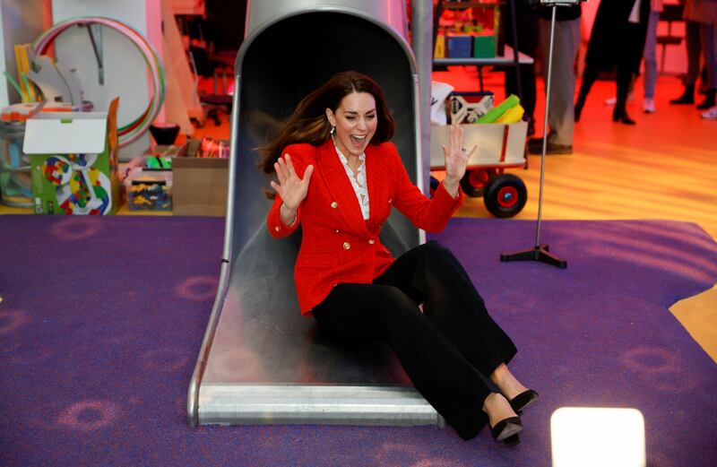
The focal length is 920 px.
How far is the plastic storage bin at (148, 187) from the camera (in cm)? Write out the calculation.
Edge pixels: (125, 188), (172, 188)
True size: about 24.4 cm
Size in pixels = 172 - 125 = 47 px
Depth = focal length * true size / size in pixels = 920 * 24.4 / 47 = 477.6 cm
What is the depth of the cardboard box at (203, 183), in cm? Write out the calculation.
Edge pixels: (200, 157), (200, 216)
True size: about 29.7 cm
Size in pixels = 216 - 157 = 59 px
Depth = focal length * true size / size in pixels = 920 * 29.7 / 59 = 463.1 cm
